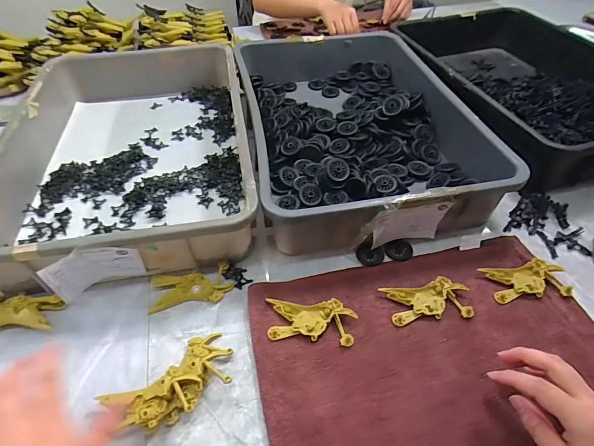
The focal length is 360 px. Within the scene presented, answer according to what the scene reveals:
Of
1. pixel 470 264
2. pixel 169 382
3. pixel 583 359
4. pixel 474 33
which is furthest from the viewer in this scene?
pixel 474 33

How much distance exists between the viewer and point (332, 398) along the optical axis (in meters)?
0.38

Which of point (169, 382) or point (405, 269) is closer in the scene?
point (169, 382)

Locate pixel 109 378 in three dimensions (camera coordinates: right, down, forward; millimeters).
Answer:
(-204, 169, 394)

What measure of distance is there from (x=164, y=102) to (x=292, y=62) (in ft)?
0.95

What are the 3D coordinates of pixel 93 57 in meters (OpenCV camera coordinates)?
(-0.413, -0.336, 0.737)

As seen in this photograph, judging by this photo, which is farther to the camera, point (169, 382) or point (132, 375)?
point (132, 375)

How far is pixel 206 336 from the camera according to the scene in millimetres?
428

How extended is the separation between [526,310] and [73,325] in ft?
1.81

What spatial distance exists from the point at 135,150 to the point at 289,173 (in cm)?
28.7

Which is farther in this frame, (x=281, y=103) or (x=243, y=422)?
(x=281, y=103)

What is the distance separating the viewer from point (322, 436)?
1.167ft

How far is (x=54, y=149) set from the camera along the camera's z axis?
0.65m

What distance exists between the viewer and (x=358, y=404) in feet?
1.23

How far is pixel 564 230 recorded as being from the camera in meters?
0.54

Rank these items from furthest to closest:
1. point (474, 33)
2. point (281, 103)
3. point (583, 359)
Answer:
point (474, 33), point (281, 103), point (583, 359)

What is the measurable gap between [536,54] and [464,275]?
0.69 meters

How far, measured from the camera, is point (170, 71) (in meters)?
0.78

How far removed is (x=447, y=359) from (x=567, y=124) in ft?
1.81

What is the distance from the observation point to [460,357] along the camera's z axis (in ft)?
1.33

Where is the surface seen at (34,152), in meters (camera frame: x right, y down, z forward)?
(-0.432, -0.116, 0.597)

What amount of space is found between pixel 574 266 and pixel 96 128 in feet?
2.73

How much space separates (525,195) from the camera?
58.1 centimetres
